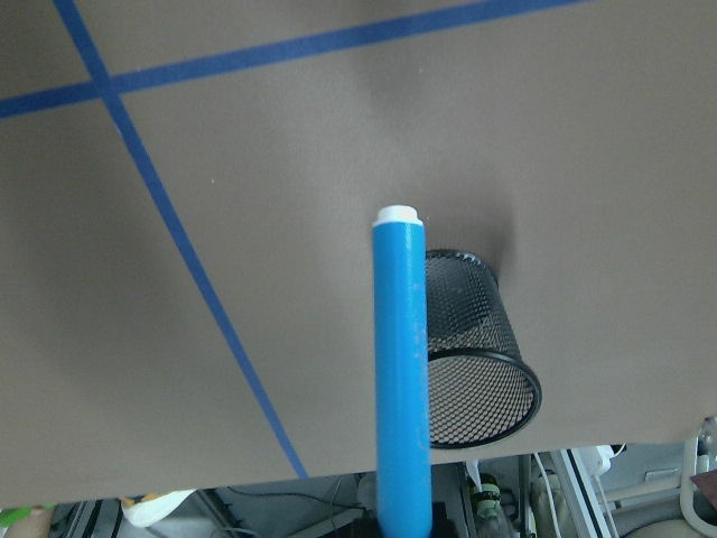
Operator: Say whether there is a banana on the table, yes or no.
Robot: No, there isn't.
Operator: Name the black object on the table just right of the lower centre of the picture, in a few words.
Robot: A black mesh pen cup
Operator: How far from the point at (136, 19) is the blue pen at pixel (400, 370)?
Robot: about 242 mm
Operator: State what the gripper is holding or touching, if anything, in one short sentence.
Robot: The gripper is holding a blue marker with a white end.
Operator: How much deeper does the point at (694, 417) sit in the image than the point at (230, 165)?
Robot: about 168 mm
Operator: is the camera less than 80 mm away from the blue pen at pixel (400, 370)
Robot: no
